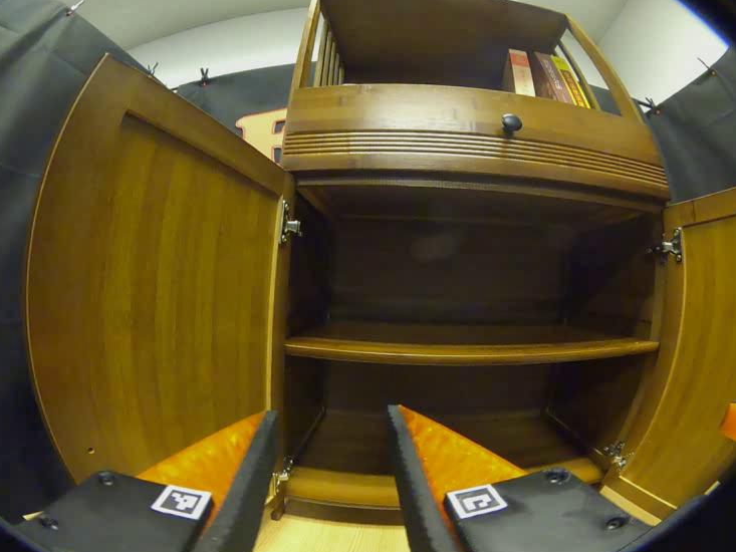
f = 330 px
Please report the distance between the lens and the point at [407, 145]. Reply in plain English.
The point at [407, 145] is at a depth of 0.362 m.

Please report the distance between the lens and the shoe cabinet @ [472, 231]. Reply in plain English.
The shoe cabinet @ [472, 231] is at a depth of 0.684 m.

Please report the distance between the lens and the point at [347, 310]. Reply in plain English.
The point at [347, 310] is at a depth of 0.695 m.

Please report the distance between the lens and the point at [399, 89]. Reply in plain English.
The point at [399, 89] is at a depth of 0.372 m.

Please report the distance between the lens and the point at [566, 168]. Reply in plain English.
The point at [566, 168] is at a depth of 0.342 m.

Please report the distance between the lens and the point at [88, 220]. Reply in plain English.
The point at [88, 220] is at a depth of 0.117 m.

